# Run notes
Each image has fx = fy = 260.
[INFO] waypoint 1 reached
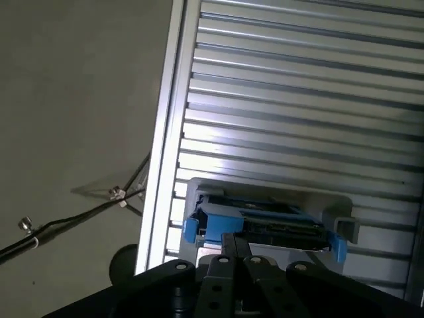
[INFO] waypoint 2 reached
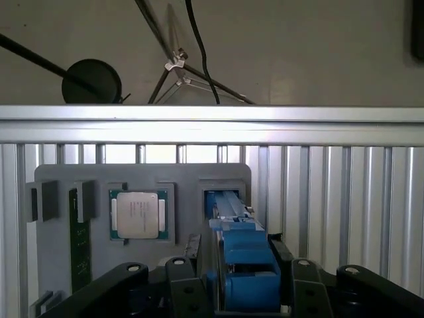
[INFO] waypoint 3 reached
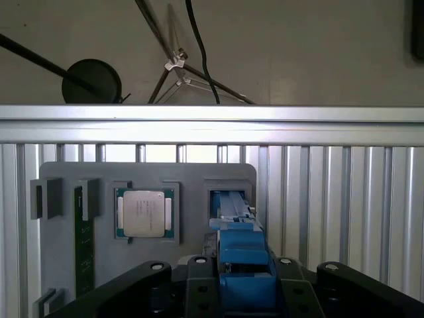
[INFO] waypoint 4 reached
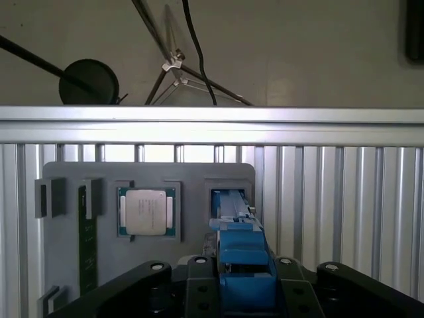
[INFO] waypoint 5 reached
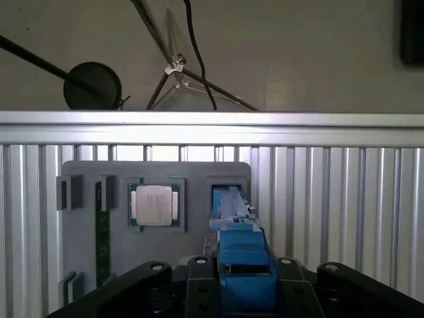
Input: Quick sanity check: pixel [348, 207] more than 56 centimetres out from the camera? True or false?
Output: false
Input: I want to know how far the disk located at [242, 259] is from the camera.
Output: 11.0 centimetres
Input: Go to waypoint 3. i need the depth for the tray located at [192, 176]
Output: 24.2 centimetres
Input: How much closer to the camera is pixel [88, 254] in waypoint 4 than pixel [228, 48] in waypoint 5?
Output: 85.5 centimetres
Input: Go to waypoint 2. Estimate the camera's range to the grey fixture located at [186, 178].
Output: 24.3 centimetres
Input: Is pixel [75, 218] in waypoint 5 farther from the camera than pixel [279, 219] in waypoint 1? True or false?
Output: true
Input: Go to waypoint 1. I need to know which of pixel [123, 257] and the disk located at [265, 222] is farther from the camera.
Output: pixel [123, 257]
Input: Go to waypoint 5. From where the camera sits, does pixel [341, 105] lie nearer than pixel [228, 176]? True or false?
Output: false
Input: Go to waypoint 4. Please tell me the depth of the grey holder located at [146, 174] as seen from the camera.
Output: 25.0 centimetres
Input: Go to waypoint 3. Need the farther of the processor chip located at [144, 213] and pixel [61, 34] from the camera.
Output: pixel [61, 34]
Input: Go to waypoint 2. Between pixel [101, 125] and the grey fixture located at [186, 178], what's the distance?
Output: 9.7 centimetres
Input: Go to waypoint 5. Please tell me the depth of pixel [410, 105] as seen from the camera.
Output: 110.4 centimetres
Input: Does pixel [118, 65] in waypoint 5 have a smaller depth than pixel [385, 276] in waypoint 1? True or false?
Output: false
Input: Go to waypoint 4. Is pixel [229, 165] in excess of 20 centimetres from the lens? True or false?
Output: true
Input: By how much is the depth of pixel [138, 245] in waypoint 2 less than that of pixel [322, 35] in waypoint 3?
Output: 81.8 centimetres
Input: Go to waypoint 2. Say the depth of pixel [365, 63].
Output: 106.3 centimetres
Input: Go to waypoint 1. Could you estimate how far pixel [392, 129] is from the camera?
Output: 33.9 centimetres
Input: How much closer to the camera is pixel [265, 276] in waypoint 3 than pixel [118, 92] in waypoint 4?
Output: 93.0 centimetres
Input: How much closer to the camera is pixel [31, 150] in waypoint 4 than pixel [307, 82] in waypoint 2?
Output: 80.2 centimetres
